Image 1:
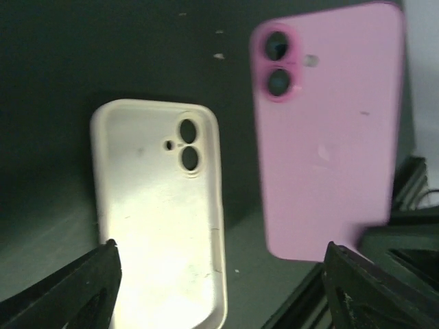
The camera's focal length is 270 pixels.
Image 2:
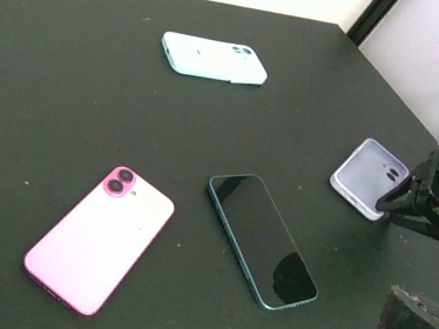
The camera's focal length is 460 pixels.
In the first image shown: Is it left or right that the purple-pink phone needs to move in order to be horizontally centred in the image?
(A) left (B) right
(A)
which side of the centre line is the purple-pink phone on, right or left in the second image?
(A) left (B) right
(A)
